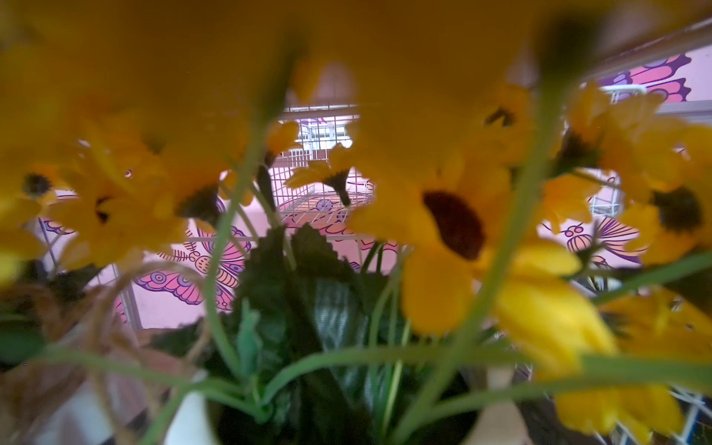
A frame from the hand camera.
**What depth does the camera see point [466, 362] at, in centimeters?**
6.7 centimeters.

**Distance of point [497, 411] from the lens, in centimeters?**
7.0 centimeters.

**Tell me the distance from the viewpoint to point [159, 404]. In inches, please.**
5.4 inches.

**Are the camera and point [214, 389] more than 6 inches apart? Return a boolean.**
False

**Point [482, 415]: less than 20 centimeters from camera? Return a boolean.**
True

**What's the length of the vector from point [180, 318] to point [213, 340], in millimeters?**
511 millimeters.

